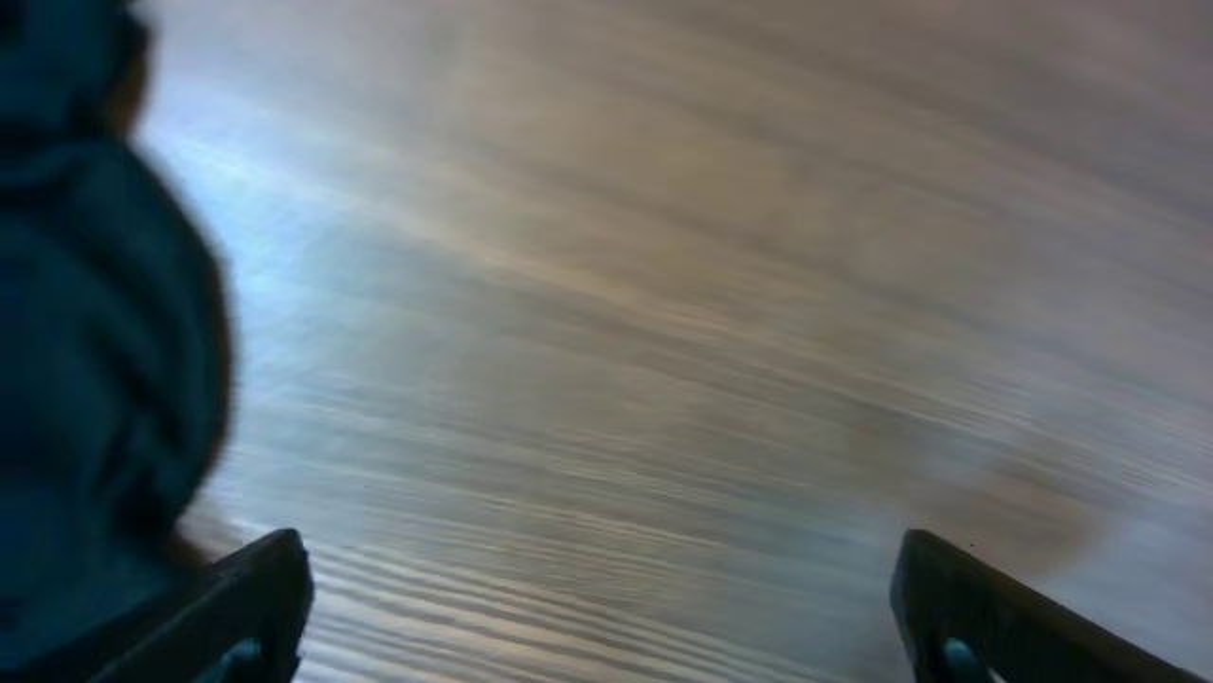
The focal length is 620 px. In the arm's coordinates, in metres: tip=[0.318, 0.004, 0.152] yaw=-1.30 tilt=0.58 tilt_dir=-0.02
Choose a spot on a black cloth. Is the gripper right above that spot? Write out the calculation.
Black cloth: pixel (110, 296)
Where the gripper would land: (531, 462)
Error right in the picture ≈ -0.153 m
Error up in the picture ≈ 0.060 m
Picture right, in the arm's axes = (cos(yaw), sin(yaw)) = (cos(-1.30), sin(-1.30)) = (0.267, -0.964)
Picture up, in the arm's axes = (-sin(yaw), cos(yaw)) = (0.964, 0.267)
Move = error right × picture right + error up × picture up = -0.153 × (0.267, -0.964) + 0.060 × (0.964, 0.267) = (0.017, 0.164) m
Goal = tip + move = (0.318, 0.004) + (0.017, 0.164) = (0.335, 0.168) m
Length of the move = √(0.017² + 0.164²) = 0.165 m
Lined up (within 0.02 m)? 0.165 ≥ 0.02, so no
